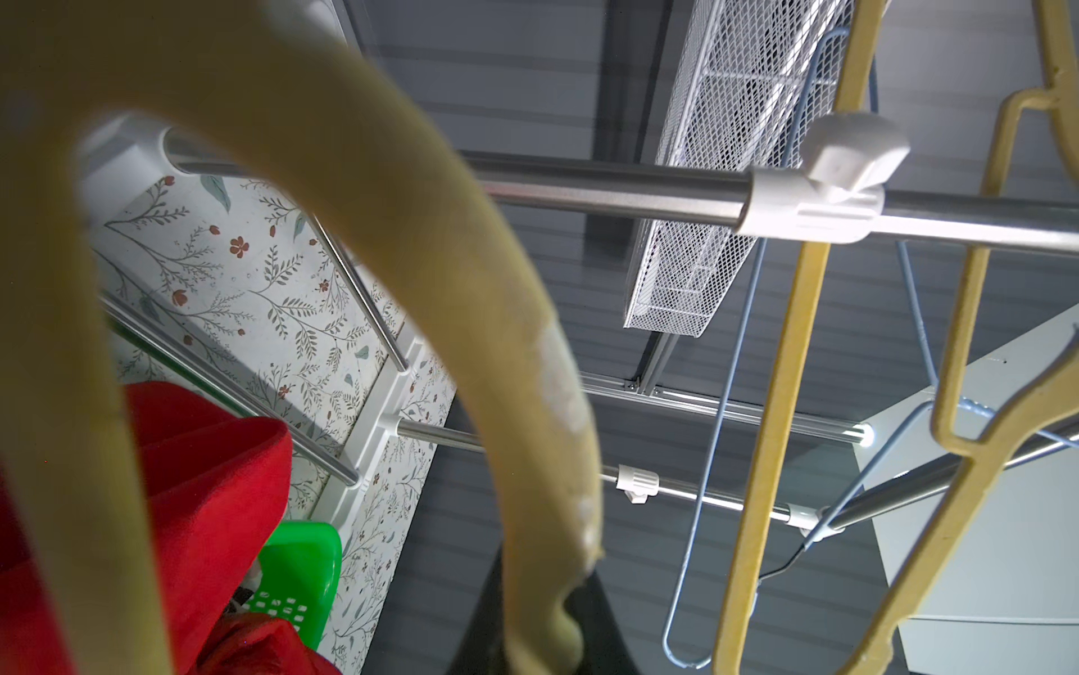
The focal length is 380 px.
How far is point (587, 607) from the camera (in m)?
0.069
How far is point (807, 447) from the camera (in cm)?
84.2
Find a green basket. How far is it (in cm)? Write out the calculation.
Location: (286, 594)
Edges: (262, 569), (335, 591)
Size in the image = sqrt((335 - 262)**2 + (591 - 569)**2) = 76 px
Actual size ~ 6.6 cm
Distance from the camera = focal length * actual size / size in the image = 380 * 6.6 / 76 = 33.0 cm
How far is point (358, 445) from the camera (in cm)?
49.3
